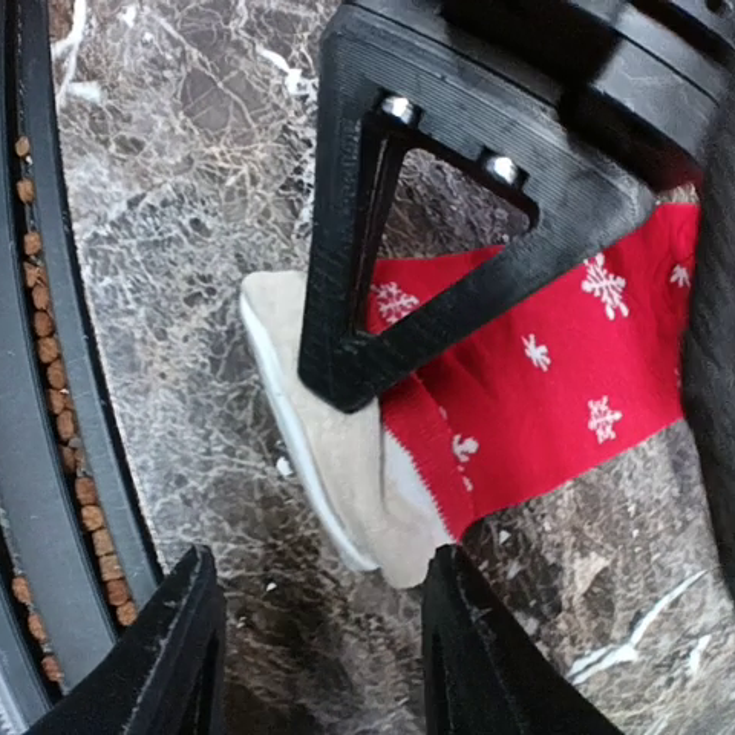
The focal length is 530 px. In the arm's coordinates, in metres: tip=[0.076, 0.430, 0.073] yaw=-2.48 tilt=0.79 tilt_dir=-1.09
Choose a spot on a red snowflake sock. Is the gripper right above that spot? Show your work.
Red snowflake sock: pixel (567, 382)
Where the gripper would land: (287, 515)
Error right in the picture ≈ 0.089 m
Error up in the picture ≈ 0.038 m
Picture right, in the arm's axes = (cos(yaw), sin(yaw)) = (cos(-2.48), sin(-2.48)) = (-0.789, -0.614)
Picture up, in the arm's axes = (-sin(yaw), cos(yaw)) = (0.614, -0.789)
Move = error right * picture right + error up * picture up = 0.089 * (-0.789, -0.614) + 0.038 * (0.614, -0.789) = (-0.047, -0.085) m
Goal = tip + move = (0.076, 0.430) + (-0.047, -0.085) = (0.029, 0.345) m
Length of the move = sqrt((-0.047)^2 + (-0.085)^2) = 0.097 m
Lined up (within 0.02 m)? 0.097 >= 0.02, so no
